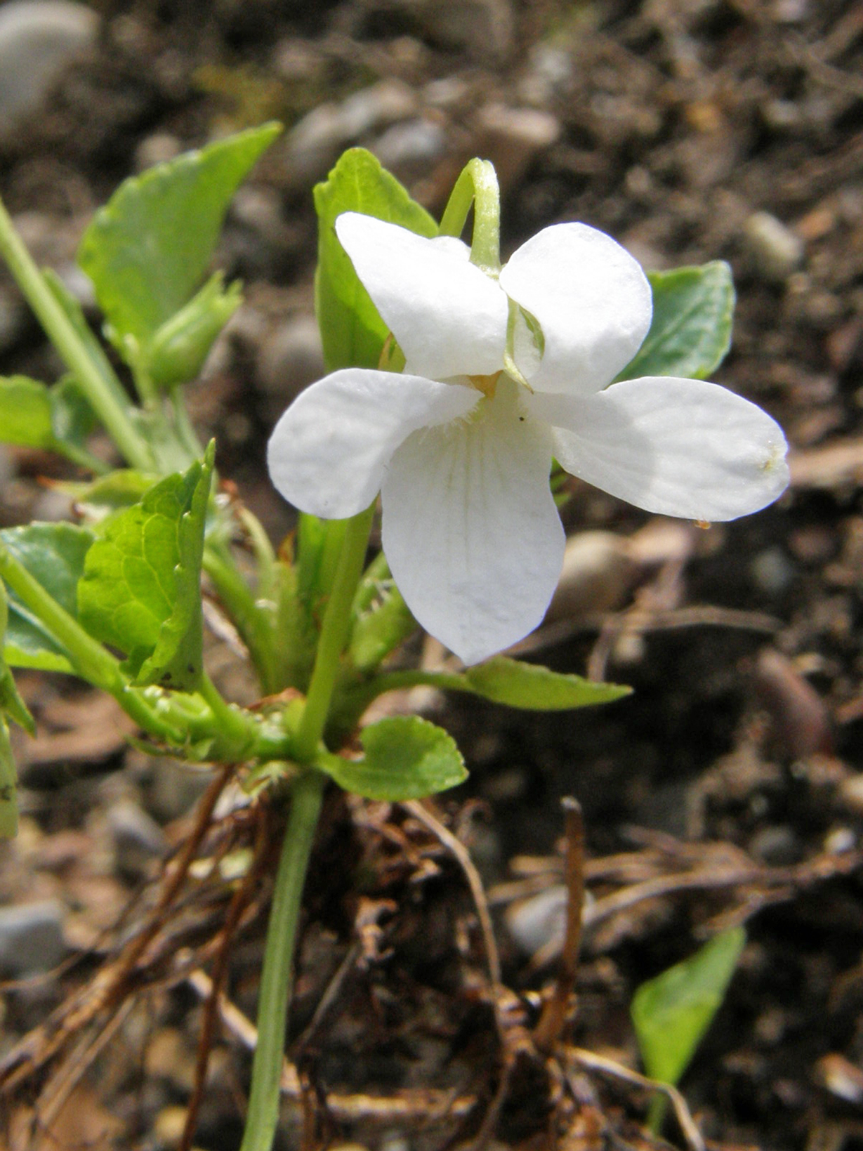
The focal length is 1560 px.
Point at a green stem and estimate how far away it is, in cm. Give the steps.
Location: (333, 635)
Edges: (302, 762), (372, 504)
Size in the image = sqrt((372 - 302)^2 + (762 - 504)^2) = 267 px
Actual size: about 1.2 cm
Distance = focal length * actual size / size in the image = 1560 * 1.2 / 267 = 7.0 cm
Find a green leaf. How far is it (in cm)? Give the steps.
Location: (152, 579)
Edges: (138, 682), (210, 446)
Size in the image = sqrt((210 - 138)^2 + (682 - 446)^2) = 247 px
Actual size: about 1.1 cm
Distance = focal length * actual size / size in the image = 1560 * 1.1 / 247 = 6.9 cm
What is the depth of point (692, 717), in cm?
9.8
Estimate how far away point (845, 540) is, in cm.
10.2
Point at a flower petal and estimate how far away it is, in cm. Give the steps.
Location: (475, 526)
Edges: (471, 662), (503, 379)
Size in the image = sqrt((503 - 471)^2 + (662 - 379)^2) = 285 px
Actual size: about 1.1 cm
Distance = focal length * actual size / size in the image = 1560 * 1.1 / 285 = 6.0 cm
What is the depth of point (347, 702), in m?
0.082
